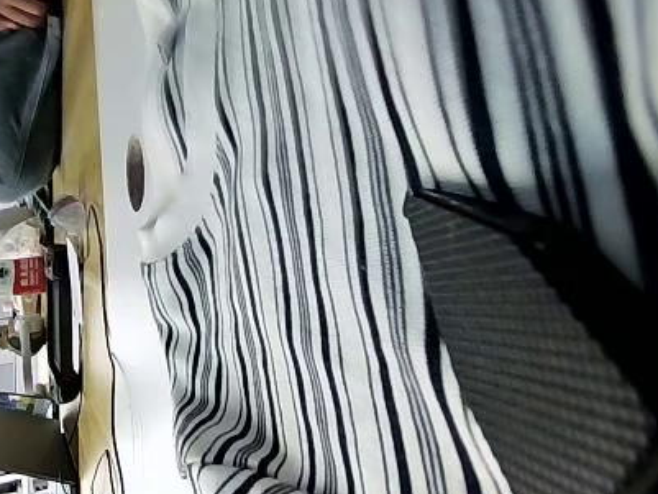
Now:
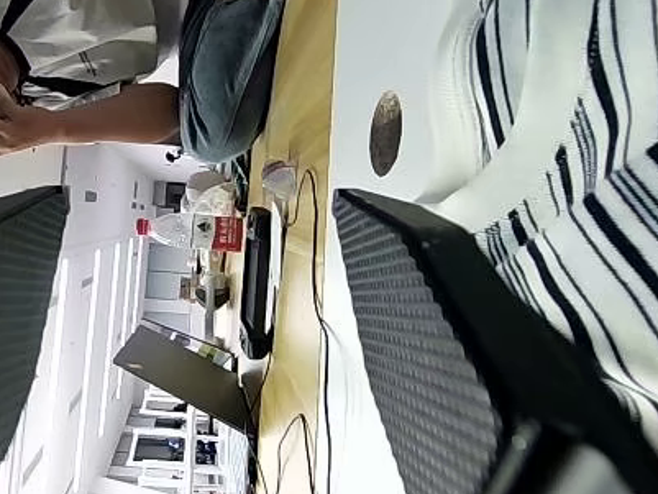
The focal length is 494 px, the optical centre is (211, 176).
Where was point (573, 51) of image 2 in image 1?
[208, 100]
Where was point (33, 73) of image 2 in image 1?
out of view
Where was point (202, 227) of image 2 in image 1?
[0, 273]
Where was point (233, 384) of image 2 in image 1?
[54, 432]
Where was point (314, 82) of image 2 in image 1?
[88, 117]
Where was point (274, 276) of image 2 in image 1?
[77, 313]
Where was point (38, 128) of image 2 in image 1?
out of view
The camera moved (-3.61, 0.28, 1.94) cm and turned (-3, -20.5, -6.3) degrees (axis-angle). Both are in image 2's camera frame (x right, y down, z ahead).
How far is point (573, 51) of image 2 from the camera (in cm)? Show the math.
Same point in image 1: (208, 100)
Lens distortion: small
With the camera's turn undone = (208, 100) rotated by (3, 20.5, 6.3) degrees = (404, 77)
Disparity in x = 404 - 573 = -169 px
Pixels from centre = 404 - 211 = 193 px
Depth = (focal length × move right - pixels from centre × move ahead) / disparity = (494 × (-3.61) - 193 × 1.94) / (-169) = (-1783.34 - 374.42) / (-169) = -2157.76 / (-169) = 12.8 cm
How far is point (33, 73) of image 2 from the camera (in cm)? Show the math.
Same point in image 1: out of view, so can't triangulate
Depth ≈ 99.6 cm
